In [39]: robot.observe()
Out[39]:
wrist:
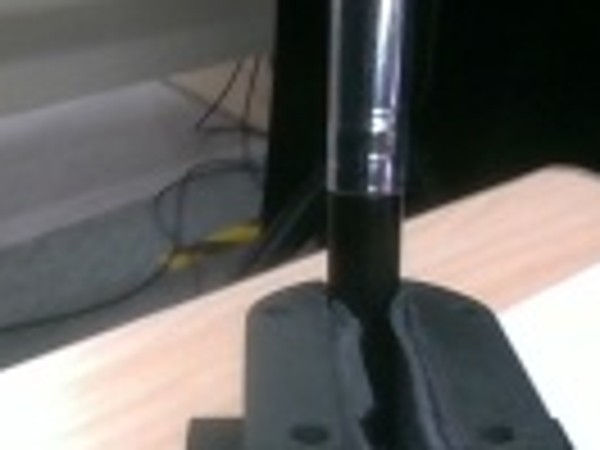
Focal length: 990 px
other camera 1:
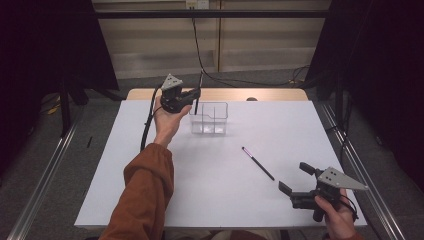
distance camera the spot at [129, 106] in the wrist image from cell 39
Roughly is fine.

Roughly 2.1 m from the viewpoint.

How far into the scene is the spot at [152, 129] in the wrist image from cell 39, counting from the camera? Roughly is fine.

The depth is 2.0 m.

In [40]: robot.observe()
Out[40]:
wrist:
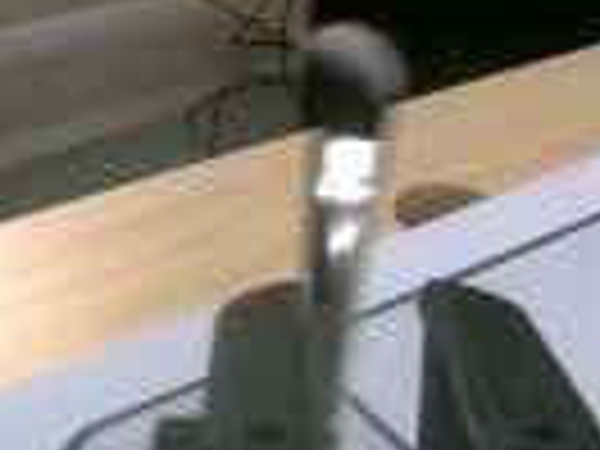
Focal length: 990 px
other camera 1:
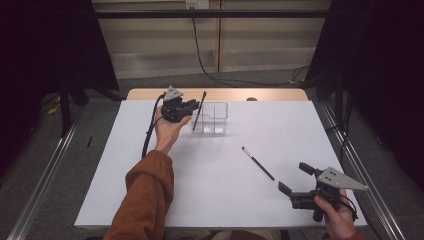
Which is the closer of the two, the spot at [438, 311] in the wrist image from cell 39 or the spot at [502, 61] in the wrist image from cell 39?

That's the spot at [438, 311] in the wrist image from cell 39.

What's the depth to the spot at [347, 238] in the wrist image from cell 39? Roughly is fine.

Approximately 0.1 m.

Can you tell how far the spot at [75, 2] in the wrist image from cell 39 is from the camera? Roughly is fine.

Estimated at 1.6 m.

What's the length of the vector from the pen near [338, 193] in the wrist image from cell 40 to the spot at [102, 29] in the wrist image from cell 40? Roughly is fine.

~1.8 m

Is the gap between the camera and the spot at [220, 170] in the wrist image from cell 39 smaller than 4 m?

yes

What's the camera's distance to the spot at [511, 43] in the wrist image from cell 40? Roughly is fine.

Depth: 1.4 m.

